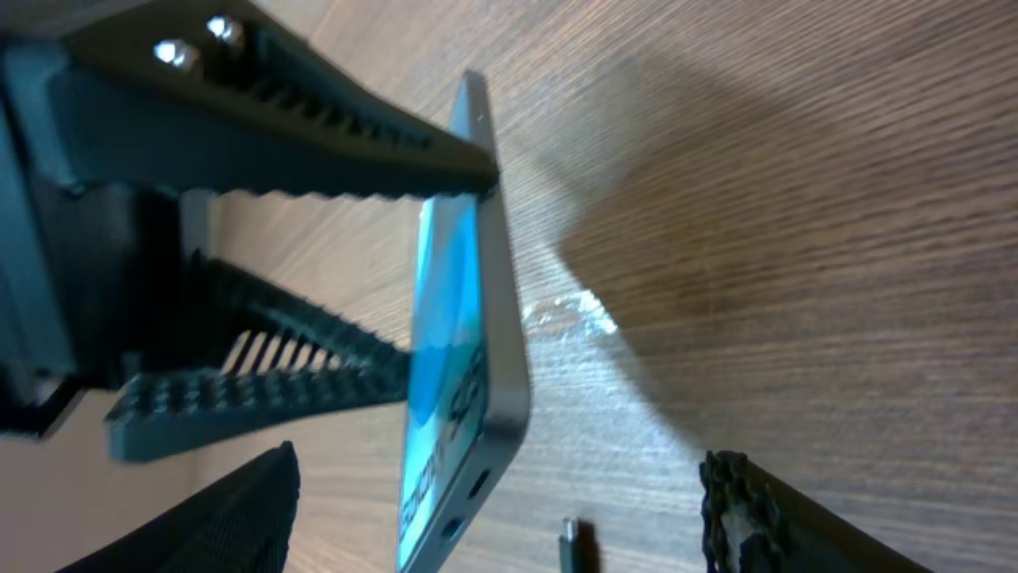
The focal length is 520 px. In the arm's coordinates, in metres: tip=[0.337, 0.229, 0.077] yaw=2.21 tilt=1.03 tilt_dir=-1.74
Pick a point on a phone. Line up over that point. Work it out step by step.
Phone: pixel (468, 397)
Where the gripper would land: (502, 475)
Offset right in the picture ≈ 0.003 m
Offset up in the picture ≈ 0.014 m
Picture right, in the arm's axes = (cos(yaw), sin(yaw)) = (cos(2.21), sin(2.21)) = (-0.597, 0.803)
Picture up, in the arm's axes = (-sin(yaw), cos(yaw)) = (-0.803, -0.597)
Move = offset right × picture right + offset up × picture up = 0.003 × (-0.597, 0.803) + 0.014 × (-0.803, -0.597) = (-0.013, -0.006) m
Goal = tip + move = (0.337, 0.229) + (-0.013, -0.006) = (0.324, 0.223) m
Distance to move = √((-0.013)² + (-0.006)²) = 0.014 m
Already lined up (within 0.02 m)? 0.014 < 0.02, so yes
